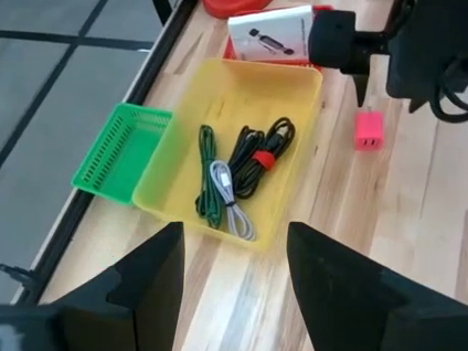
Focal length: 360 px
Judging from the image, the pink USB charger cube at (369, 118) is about 2.0 in long.
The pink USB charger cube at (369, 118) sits 18.2 in from the camera.
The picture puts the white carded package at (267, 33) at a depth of 20.3 in.
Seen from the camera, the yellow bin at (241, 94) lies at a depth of 22.8 in.
